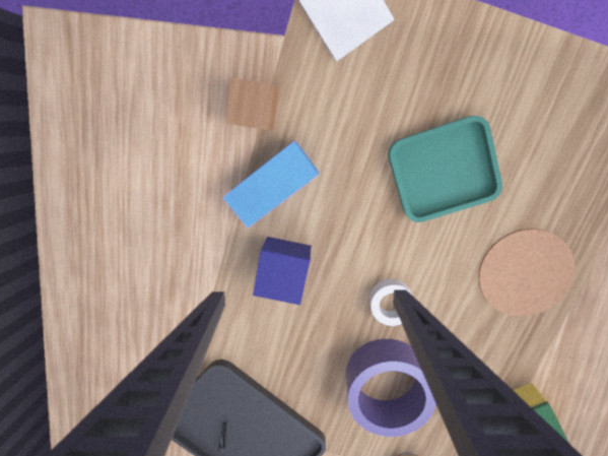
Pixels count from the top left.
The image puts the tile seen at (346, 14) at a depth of 38.6 cm.
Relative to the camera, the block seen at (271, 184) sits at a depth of 40.7 cm.
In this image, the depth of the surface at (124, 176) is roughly 44.3 cm.
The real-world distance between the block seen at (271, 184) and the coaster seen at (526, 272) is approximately 30.2 cm.
